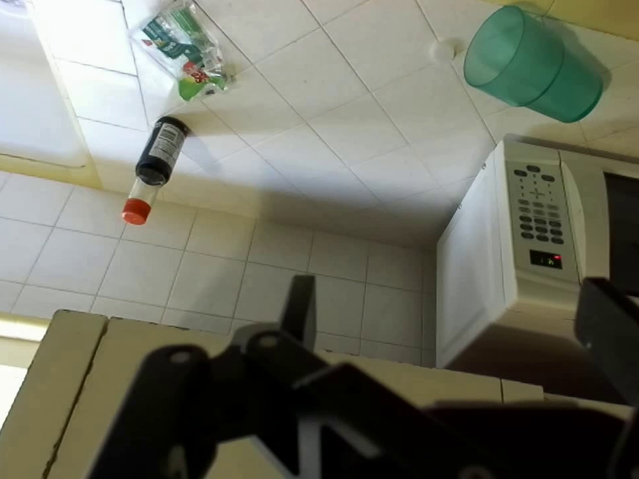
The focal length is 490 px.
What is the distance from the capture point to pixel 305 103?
0.67 m

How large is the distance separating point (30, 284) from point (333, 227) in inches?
19.96

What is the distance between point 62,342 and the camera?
0.46m

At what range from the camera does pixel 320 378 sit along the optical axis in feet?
0.31

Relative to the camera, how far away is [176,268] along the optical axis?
0.86m

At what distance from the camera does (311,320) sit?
0.456 ft

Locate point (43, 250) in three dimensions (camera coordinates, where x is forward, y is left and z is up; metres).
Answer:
(0.843, 0.455, -0.018)

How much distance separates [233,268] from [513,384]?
20.41 inches

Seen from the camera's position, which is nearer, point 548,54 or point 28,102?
point 548,54

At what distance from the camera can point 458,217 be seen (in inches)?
31.04

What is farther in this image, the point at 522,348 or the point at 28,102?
the point at 28,102

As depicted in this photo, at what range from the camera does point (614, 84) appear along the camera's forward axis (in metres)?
0.56

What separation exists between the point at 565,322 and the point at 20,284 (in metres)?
0.80

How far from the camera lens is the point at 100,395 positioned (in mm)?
454

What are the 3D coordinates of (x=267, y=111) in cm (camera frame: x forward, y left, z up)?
(69.2, 7.2, 18.0)

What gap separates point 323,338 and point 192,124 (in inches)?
15.77

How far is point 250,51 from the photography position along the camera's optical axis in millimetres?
611

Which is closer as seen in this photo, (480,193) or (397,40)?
(397,40)

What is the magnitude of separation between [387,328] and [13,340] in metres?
0.60

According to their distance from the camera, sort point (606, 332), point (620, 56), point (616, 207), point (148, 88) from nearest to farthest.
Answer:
1. point (606, 332)
2. point (620, 56)
3. point (616, 207)
4. point (148, 88)

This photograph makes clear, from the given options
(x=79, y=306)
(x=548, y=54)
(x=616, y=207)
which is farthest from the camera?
(x=79, y=306)

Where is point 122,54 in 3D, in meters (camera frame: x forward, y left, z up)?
(0.647, 0.252, 0.238)

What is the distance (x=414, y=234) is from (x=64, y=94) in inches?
23.68
